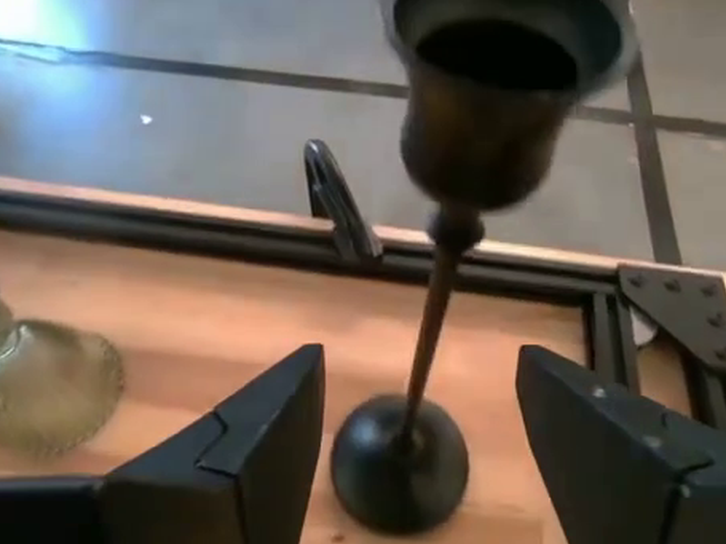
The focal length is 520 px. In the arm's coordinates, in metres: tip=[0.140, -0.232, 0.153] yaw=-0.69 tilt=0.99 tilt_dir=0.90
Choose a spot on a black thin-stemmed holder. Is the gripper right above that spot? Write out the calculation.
Black thin-stemmed holder: at (398, 447)
Spot straight below the gripper: (415, 516)
Gap right in the picture ≈ -0.007 m
Gap up in the picture ≈ 0.028 m
Picture right, in the arm's axes = (cos(yaw), sin(yaw)) = (cos(-0.69), sin(-0.69)) = (0.771, -0.637)
Picture up, in the arm's axes = (-sin(yaw), cos(yaw)) = (0.637, 0.771)
Move = gap right × picture right + gap up × picture up = -0.007 × (0.771, -0.637) + 0.028 × (0.637, 0.771) = (0.012, 0.026) m
New position = tip + move = (0.140, -0.232) + (0.012, 0.026) = (0.152, -0.206) m
Distance to move = √(0.012² + 0.026²) = 0.029 m
Lined up (within 0.02 m)? 0.029 ≥ 0.02, so no
